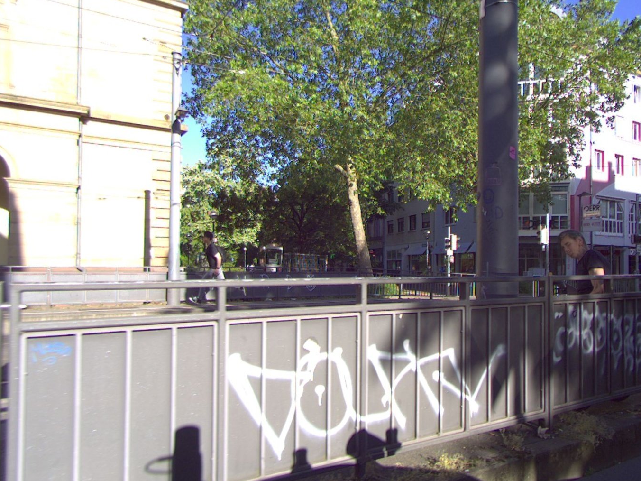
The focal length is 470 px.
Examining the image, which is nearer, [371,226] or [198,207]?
[371,226]

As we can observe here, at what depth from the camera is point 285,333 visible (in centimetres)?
852

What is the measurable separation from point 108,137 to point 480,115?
16622 millimetres

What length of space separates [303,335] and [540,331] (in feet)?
18.9

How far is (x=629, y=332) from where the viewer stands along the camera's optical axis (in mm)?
3432

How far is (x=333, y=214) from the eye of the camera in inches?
1333

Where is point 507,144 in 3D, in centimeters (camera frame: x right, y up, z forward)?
(122, 60, 302)

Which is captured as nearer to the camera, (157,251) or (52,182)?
(52,182)

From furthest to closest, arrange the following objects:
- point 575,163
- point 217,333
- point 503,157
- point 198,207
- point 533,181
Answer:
point 198,207, point 533,181, point 575,163, point 217,333, point 503,157

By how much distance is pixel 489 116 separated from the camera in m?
2.99

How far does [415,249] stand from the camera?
44.5 meters

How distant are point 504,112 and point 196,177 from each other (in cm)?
6481

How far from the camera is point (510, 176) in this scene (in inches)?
117

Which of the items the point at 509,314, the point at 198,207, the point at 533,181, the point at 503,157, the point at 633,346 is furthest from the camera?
the point at 198,207

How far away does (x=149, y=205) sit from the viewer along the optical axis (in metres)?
17.6

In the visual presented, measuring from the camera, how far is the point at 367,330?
8.84m

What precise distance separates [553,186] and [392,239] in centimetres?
2054

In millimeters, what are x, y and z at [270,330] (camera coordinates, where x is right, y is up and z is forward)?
(-941, -1652, 8894)

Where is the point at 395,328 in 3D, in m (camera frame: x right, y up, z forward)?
(1.47, -1.67, 9.08)

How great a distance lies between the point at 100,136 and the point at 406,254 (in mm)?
35372

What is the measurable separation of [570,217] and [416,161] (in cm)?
1623

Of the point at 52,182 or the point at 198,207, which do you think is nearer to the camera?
the point at 52,182

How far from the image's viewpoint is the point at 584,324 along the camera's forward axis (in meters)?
3.15
